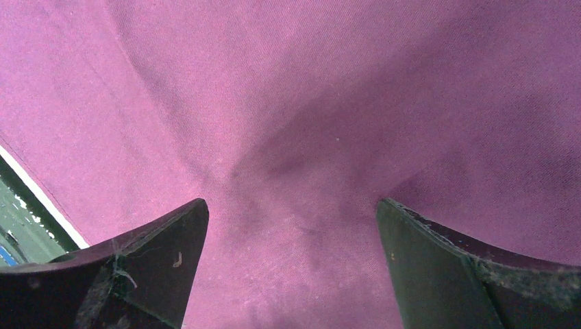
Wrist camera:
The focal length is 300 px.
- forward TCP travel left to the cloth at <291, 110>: 0.035 m
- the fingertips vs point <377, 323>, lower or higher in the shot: higher
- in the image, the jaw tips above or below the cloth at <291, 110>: below
